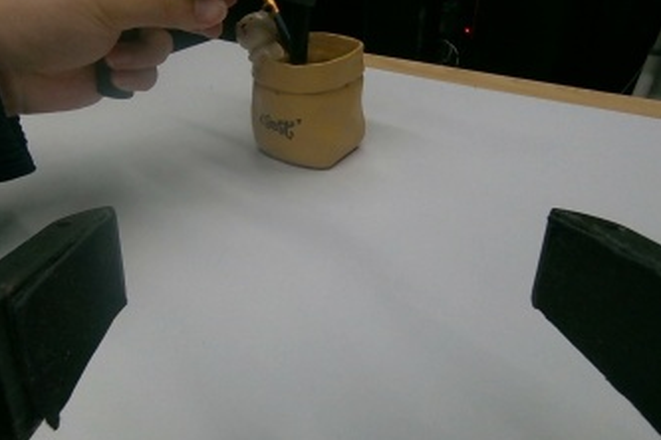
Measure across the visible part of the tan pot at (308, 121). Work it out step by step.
Actual size ≈ 7.5 cm
Opposite edges: (253, 100), (360, 100)
Size in pixels = 360 − 253 = 107 px
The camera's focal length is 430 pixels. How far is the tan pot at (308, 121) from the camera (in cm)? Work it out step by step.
Distance from the camera = focal length × actual size ÷ size in pixels = 430 × 7.5 ÷ 107 = 30.1 cm
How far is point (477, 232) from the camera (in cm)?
24.0
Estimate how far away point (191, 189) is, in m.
0.305
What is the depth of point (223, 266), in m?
0.237
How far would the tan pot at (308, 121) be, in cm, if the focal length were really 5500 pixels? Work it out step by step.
Distance from the camera = focal length × actual size ÷ size in pixels = 5500 × 7.5 ÷ 107 = 385.5 cm
